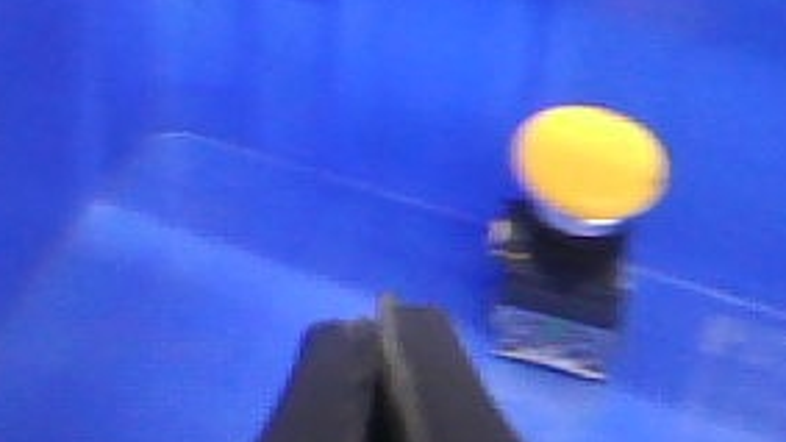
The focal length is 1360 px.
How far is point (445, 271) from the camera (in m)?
0.43
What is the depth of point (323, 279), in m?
0.42
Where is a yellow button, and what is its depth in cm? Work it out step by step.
Position in the image: (592, 165)
Endpoints: (512, 165), (667, 165)
Apparent size = 667 - 512 = 155 px
Actual size ~ 4.0 cm
Depth = focal length * actual size / apparent size = 1360 * 4.0 / 155 = 35.1 cm
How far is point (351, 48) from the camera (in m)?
0.42
